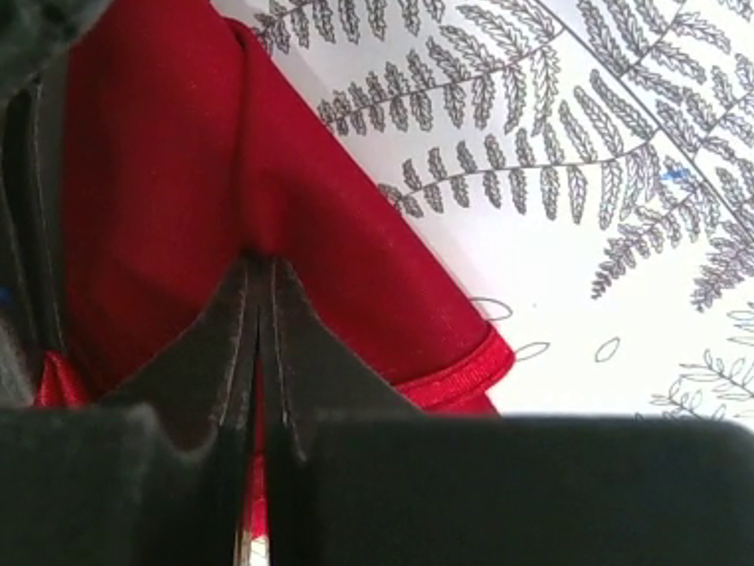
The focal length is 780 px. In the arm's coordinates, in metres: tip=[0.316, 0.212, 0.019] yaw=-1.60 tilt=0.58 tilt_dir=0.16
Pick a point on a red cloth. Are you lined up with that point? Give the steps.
Red cloth: pixel (198, 159)
Going straight down, the gripper lands at: (265, 263)
Offset right in the picture: about -0.011 m
Offset up in the picture: about 0.024 m
Picture right, in the arm's axes = (cos(yaw), sin(yaw)) = (cos(-1.60), sin(-1.60)) = (-0.029, -1.000)
Picture up, in the arm's axes = (-sin(yaw), cos(yaw)) = (1.000, -0.029)
Move = offset right * picture right + offset up * picture up = -0.011 * (-0.029, -1.000) + 0.024 * (1.000, -0.029) = (0.024, 0.010) m
Goal = tip + move = (0.316, 0.212) + (0.024, 0.010) = (0.340, 0.222) m
Length of the move = sqrt(0.024^2 + 0.010^2) = 0.026 m
Lined up (within 0.02 m)? 0.026 >= 0.02, so no
